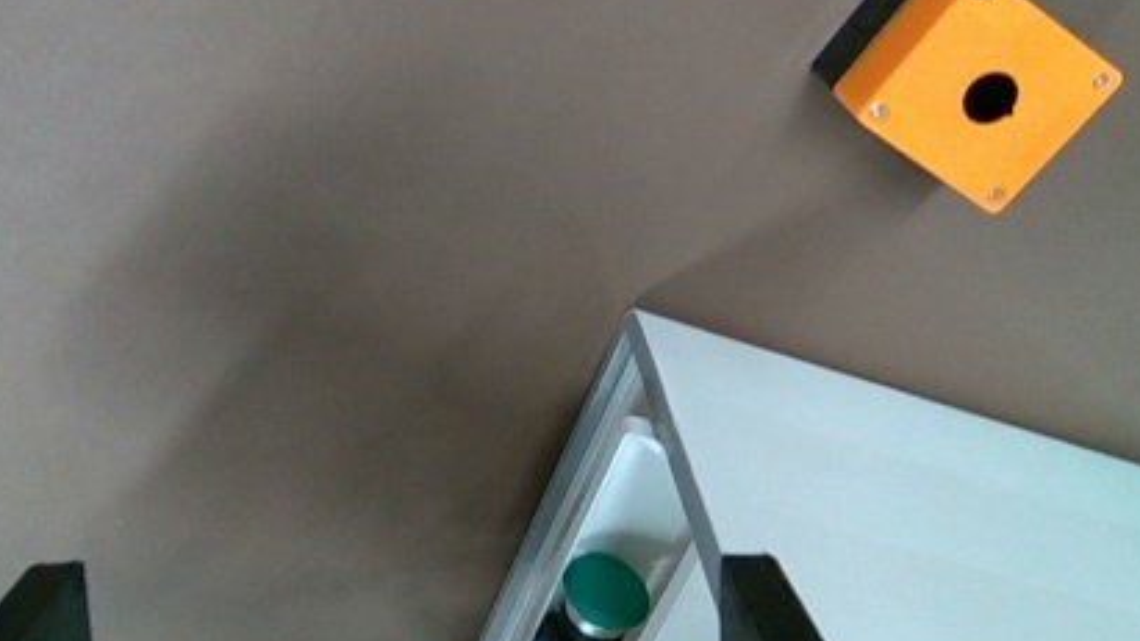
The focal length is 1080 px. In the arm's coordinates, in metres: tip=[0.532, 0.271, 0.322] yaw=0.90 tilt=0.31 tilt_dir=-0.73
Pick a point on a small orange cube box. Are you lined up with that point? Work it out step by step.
Small orange cube box: at (947, 65)
Going straight down, the gripper lands at: (456, 13)
Gap right in the image ~ 0.187 m
Gap up in the image ~ -0.004 m
Image right, in the arm's axes = (cos(yaw), sin(yaw)) = (cos(0.90), sin(0.90)) = (0.622, 0.783)
Image up, in the arm's axes = (-sin(yaw), cos(yaw)) = (-0.783, 0.622)
Move = gap right * image right + gap up * image up = 0.187 * (0.622, 0.783) + (-0.004) * (-0.783, 0.622) = (0.119, 0.144) m
Target = tip + move = (0.532, 0.271) + (0.119, 0.144) = (0.651, 0.415) m
Distance to move = sqrt(0.119**2 + 0.144**2) = 0.187 m
Lined up (within 0.02 m)? 0.187 >= 0.02, so no
